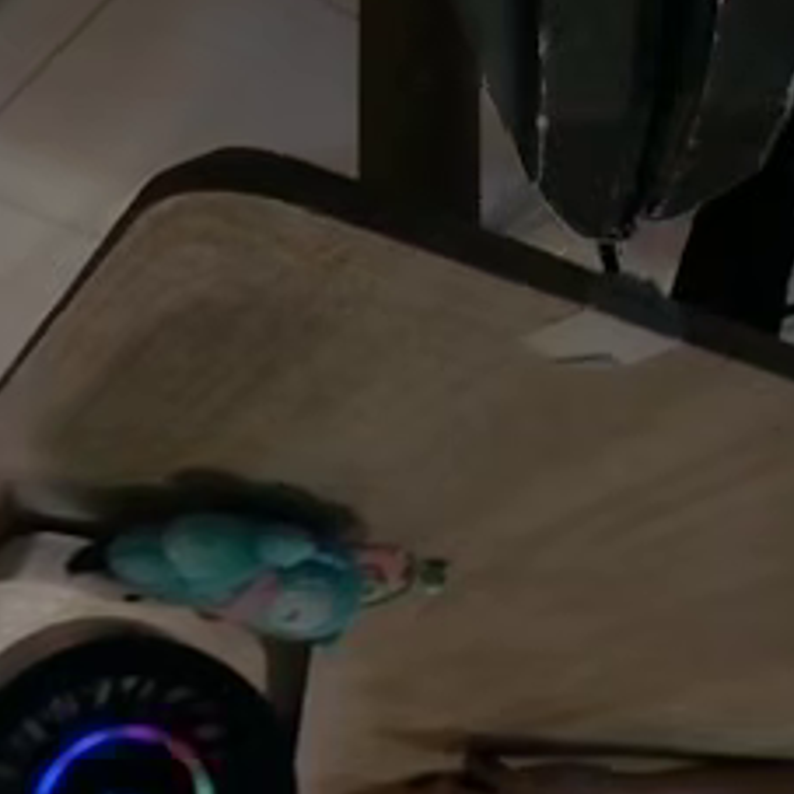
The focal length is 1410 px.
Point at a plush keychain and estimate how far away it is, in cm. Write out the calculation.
Position in the image: (278, 578)
Opposite edges: (254, 626), (279, 524)
Span in pixels = sqrt((279 - 254)**2 + (626 - 524)**2) = 105 px
True span ~ 3.8 cm
Depth = focal length * true span / span in pixels = 1410 * 3.8 / 105 = 51.0 cm
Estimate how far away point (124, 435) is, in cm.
44.7
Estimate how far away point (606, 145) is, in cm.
9.4
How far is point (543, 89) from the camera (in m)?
0.09
